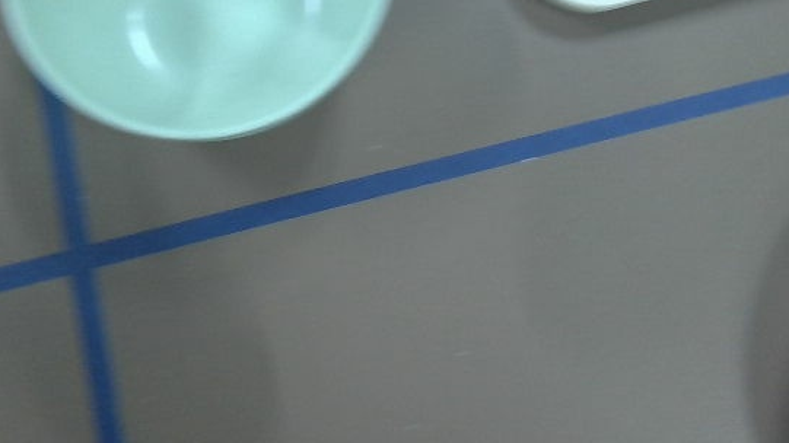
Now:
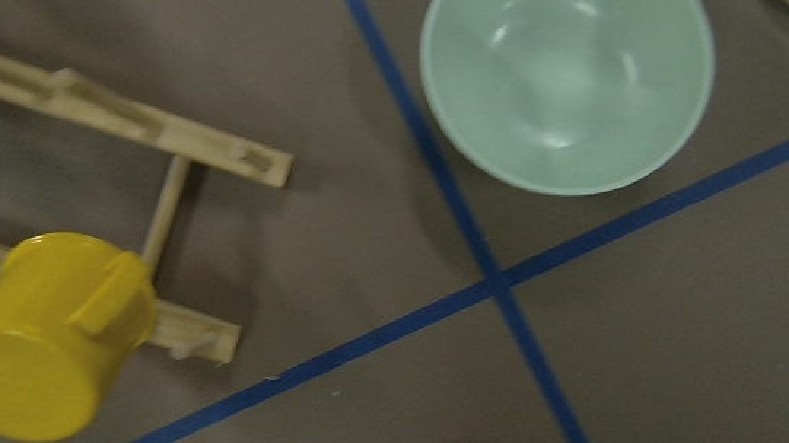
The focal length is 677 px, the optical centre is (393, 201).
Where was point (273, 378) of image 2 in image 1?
out of view
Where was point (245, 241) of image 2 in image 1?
out of view
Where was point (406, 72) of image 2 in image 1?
out of view
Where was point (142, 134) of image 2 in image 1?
out of view
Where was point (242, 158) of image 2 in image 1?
out of view
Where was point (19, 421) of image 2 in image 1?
out of view
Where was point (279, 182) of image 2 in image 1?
out of view
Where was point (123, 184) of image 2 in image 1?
out of view
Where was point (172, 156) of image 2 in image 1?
out of view
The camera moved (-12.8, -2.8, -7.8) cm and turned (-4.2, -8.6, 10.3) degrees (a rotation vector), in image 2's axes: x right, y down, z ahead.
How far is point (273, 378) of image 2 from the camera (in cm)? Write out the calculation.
In image 1: out of view, so can't triangulate
Depth by eye ≈ 37.3 cm
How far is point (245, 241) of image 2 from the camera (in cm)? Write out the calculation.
In image 1: out of view, so can't triangulate
Depth by eye ≈ 38.0 cm
